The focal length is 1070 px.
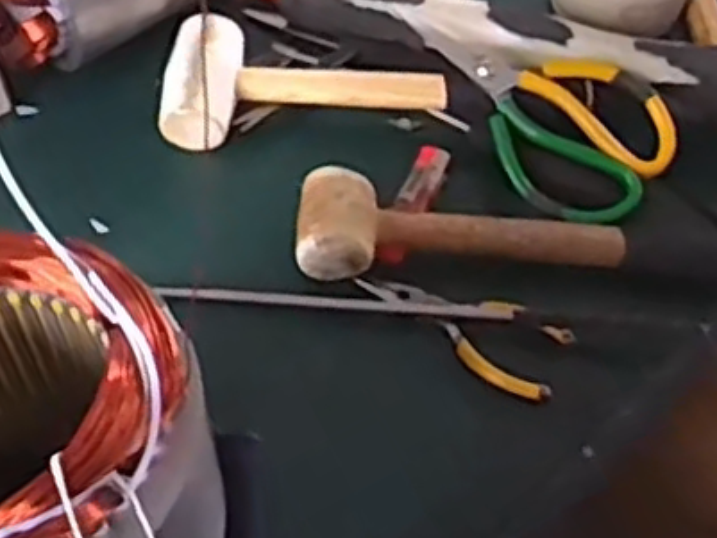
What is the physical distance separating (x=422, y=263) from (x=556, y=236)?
78 mm

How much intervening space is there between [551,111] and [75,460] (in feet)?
1.29

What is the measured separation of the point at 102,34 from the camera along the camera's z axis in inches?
25.24

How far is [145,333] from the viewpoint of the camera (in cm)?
38.7

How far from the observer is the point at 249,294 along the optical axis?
1.989ft

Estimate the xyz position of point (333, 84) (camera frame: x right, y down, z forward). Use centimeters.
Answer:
(-1.6, -11.6, 66.3)

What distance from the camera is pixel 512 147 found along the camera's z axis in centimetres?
63.2

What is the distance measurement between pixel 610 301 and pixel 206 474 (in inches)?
9.58

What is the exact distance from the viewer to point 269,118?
0.68 metres

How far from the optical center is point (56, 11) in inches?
24.57

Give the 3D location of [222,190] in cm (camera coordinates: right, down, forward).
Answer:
(-8.4, -4.9, 65.9)

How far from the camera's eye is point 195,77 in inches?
25.48

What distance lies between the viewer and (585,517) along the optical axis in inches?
48.58

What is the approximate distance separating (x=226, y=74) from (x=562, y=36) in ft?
0.70

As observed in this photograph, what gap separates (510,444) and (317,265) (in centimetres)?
14.1

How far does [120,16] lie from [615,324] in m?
0.34

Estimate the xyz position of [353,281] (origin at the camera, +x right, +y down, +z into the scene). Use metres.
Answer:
(-0.003, 0.006, 0.611)

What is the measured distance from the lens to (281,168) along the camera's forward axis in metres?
0.67
